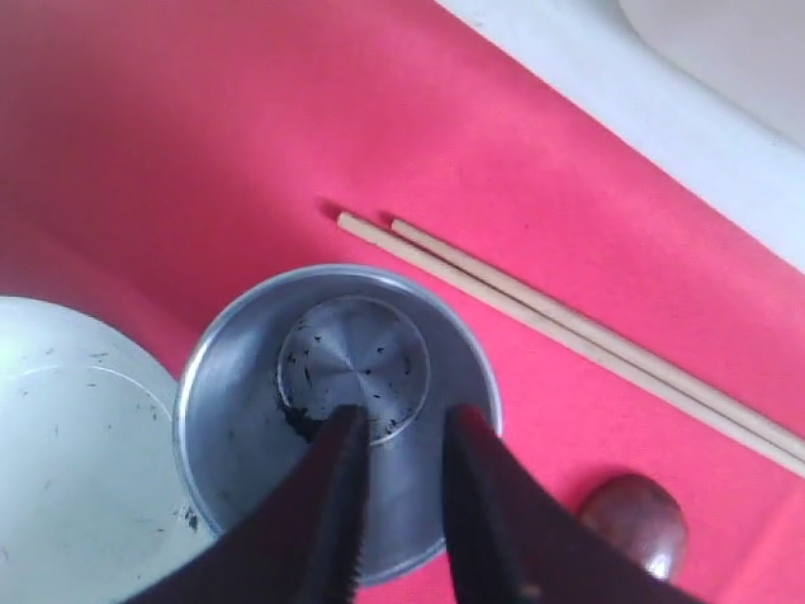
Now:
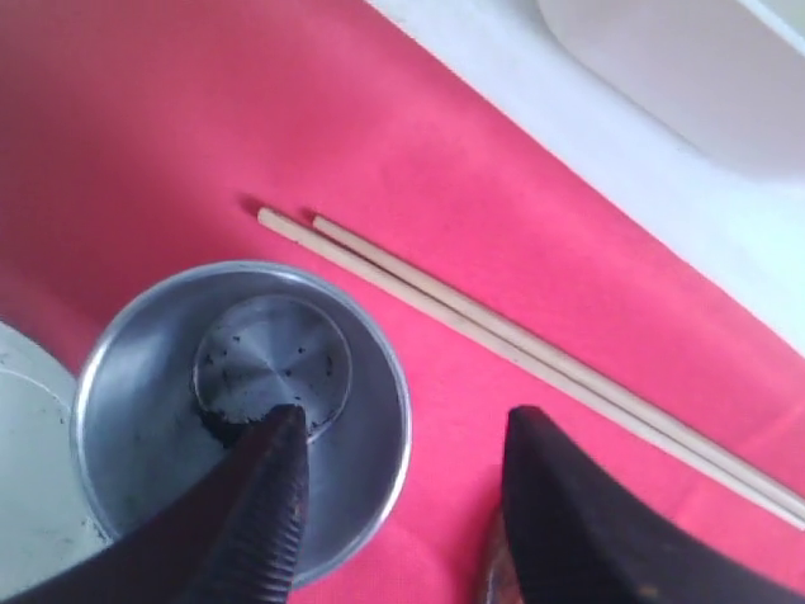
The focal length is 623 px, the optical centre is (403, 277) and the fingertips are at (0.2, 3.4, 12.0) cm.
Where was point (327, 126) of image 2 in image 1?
[405, 130]
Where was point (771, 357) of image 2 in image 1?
out of view
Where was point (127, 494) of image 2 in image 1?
[223, 488]
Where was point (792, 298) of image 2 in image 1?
out of view
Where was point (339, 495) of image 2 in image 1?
[422, 492]
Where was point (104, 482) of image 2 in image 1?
[203, 477]
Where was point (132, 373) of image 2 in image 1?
[225, 372]
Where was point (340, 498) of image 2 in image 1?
[423, 494]
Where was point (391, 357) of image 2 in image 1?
[479, 354]
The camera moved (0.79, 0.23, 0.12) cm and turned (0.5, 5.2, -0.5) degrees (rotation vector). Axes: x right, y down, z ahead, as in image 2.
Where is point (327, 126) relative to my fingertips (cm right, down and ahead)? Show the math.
Match in image 1: (405, 130)
Lens distortion: small
Corrected for the turn = (405, 130) rotated by (-0.5, -5.2, 0.5) degrees = (350, 135)
Disparity in x = 350 - 327 = 23 px
Pixels from centre = 350 - 403 = -53 px
Depth = (focal length · move right - pixels from centre · move ahead) / disparity = (623 · 0.79 - (-53) · 0.12) / 23 = (492.17 - (-6.36)) / 23 = 498.53 / 23 = 21.7 cm
Right of the camera = (x - centre x) · depth / focal length = (327 - 403) · 21.7 / 623 = -2.6 cm
Down from the camera = (y - centre y) · depth / focal length = (126 - 277) · 21.7 / 623 = -5.3 cm
From the fingertips = (right, down, depth) - fingertips = (-2.6, -5.3, 21.7) - (0.2, 3.4, 12.0) = (-2.8, -8.7, 9.7) cm
Would closing now pinch that exact spot? no
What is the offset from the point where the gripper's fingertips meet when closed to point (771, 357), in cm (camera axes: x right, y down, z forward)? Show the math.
Match in image 1: out of view, so can't triangulate
Depth ≈ 24.1 cm
Right of the camera ≈ 14.1 cm
Down from the camera ≈ 3.0 cm
From the fingertips = (right, down, depth) - fingertips = (14.1, 3.0, 24.1) - (0.2, 3.4, 12.0) = (13.9, -0.4, 12.1) cm
Would closing now pinch that exact spot? no
